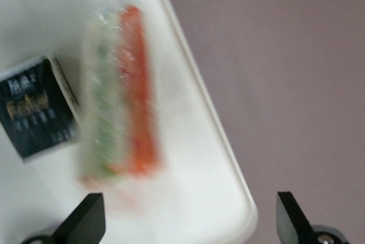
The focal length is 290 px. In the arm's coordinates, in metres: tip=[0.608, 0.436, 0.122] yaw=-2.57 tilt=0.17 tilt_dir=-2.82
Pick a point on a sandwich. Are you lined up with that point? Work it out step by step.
Sandwich: at (121, 95)
Spot straight below the gripper: (180, 126)
Gap right in the picture: about -0.046 m
Gap up in the picture: about 0.041 m
Picture right, in the arm's axes = (cos(yaw), sin(yaw)) = (cos(-2.57), sin(-2.57)) = (-0.841, -0.541)
Picture up, in the arm's axes = (-sin(yaw), cos(yaw)) = (0.541, -0.841)
Move = gap right * picture right + gap up * picture up = -0.046 * (-0.841, -0.541) + 0.041 * (0.541, -0.841) = (0.061, -0.010) m
Goal = tip + move = (0.608, 0.436) + (0.061, -0.010) = (0.669, 0.426) m
Distance to move = sqrt(0.061^2 + (-0.010)^2) = 0.062 m
Lined up (within 0.02 m)? 0.062 >= 0.02, so no
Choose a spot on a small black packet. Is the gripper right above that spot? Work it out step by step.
Small black packet: at (29, 107)
Spot straight below the gripper: (180, 126)
Gap right in the picture: about -0.120 m
Gap up in the picture: about 0.032 m
Picture right, in the arm's axes = (cos(yaw), sin(yaw)) = (cos(-2.57), sin(-2.57)) = (-0.841, -0.541)
Picture up, in the arm's axes = (-sin(yaw), cos(yaw)) = (0.541, -0.841)
Move = gap right * picture right + gap up * picture up = -0.120 * (-0.841, -0.541) + 0.032 * (0.541, -0.841) = (0.118, 0.038) m
Goal = tip + move = (0.608, 0.436) + (0.118, 0.038) = (0.726, 0.474) m
Distance to move = sqrt(0.118^2 + 0.038^2) = 0.124 m
Lined up (within 0.02 m)? 0.124 >= 0.02, so no
